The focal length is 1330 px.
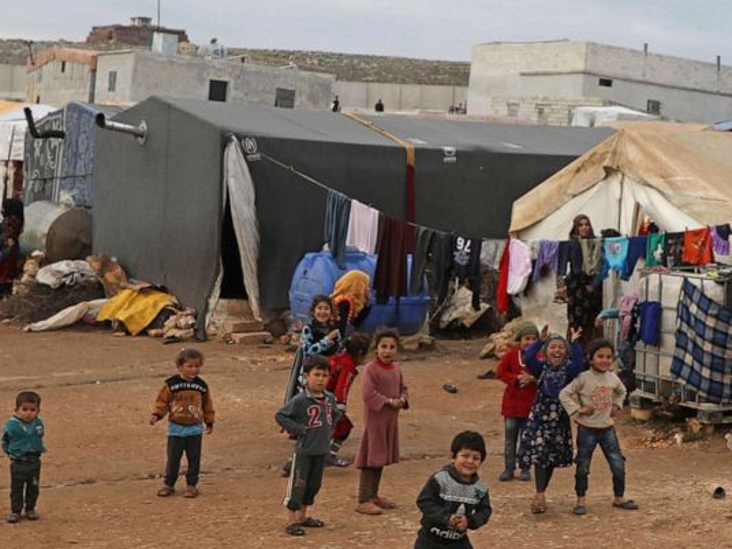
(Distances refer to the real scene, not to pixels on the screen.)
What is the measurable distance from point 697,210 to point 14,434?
8800mm

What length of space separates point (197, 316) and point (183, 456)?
6.75m

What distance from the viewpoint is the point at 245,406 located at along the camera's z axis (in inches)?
530

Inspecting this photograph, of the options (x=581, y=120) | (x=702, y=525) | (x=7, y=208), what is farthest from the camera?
(x=581, y=120)

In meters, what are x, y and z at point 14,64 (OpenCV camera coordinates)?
(-18.77, -11.17, 71.97)

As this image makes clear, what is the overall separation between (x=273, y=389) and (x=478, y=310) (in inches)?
200

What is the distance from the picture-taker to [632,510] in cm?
936

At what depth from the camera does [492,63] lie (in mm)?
49994

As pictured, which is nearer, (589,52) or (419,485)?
(419,485)

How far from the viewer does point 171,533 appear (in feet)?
28.6

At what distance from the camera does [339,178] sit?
735 inches

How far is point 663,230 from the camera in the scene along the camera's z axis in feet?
50.7

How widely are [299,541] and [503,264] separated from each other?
29.5 ft

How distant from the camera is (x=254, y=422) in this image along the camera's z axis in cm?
1266

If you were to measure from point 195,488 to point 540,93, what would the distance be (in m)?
39.4

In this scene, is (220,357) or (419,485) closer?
(419,485)

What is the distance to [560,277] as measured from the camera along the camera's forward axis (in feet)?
52.5

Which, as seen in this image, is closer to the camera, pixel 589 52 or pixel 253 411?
pixel 253 411

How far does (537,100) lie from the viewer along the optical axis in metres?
42.6

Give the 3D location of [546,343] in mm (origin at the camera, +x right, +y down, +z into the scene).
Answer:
(1324, 504, 9647)

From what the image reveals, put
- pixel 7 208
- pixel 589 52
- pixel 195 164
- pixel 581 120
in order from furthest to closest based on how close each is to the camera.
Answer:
pixel 589 52 → pixel 581 120 → pixel 7 208 → pixel 195 164

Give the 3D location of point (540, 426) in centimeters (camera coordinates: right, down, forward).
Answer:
(121, 106, 918)

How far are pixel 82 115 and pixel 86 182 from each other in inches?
44.7
